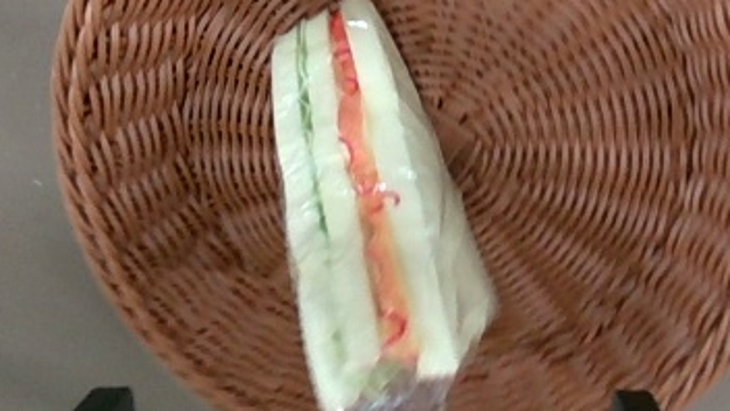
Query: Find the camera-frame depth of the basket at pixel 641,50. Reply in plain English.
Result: Maybe 12.8 inches.
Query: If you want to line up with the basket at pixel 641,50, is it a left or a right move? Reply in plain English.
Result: Should be right.
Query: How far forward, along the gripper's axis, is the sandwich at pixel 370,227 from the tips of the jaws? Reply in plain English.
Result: 4.4 inches along the approach axis.
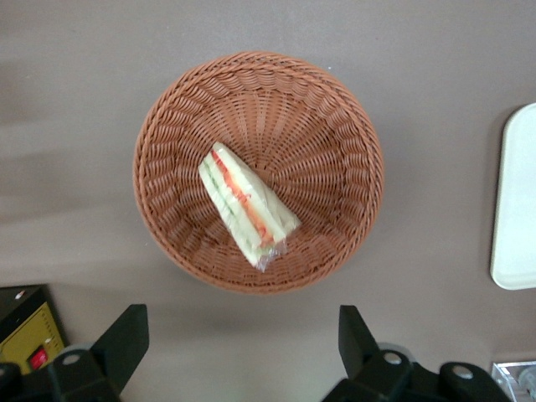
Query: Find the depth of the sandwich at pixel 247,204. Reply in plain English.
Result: Maybe 13.6 inches.
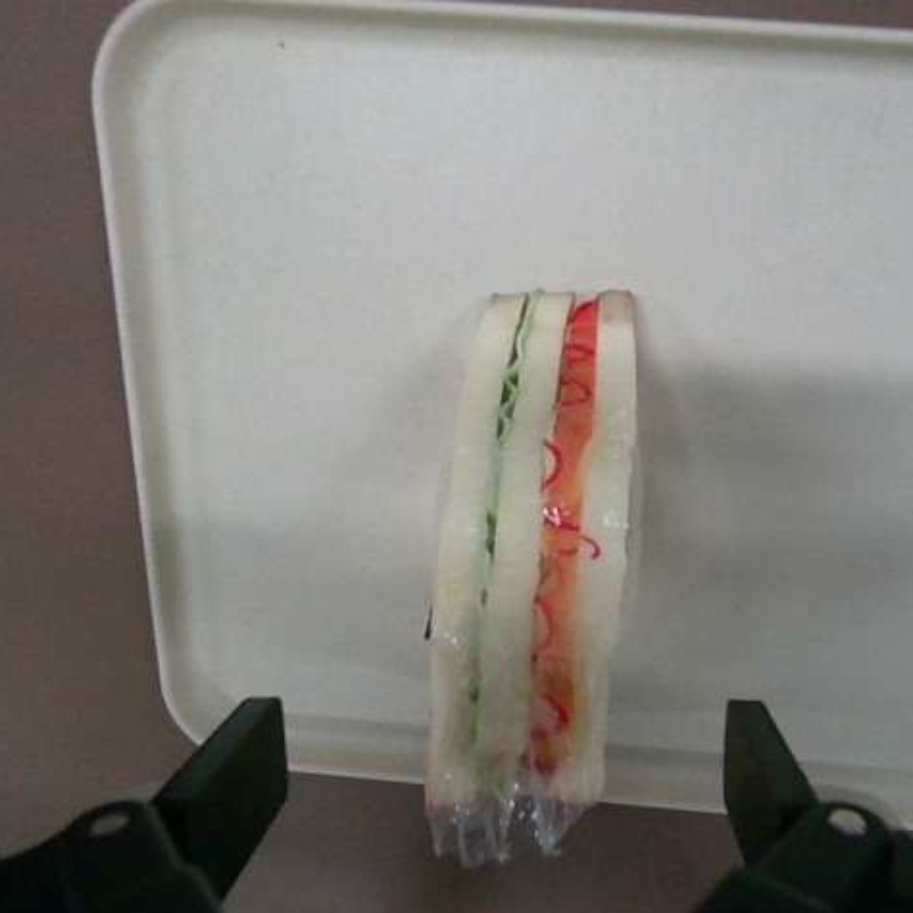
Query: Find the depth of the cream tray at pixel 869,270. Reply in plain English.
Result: Maybe 9.1 inches.
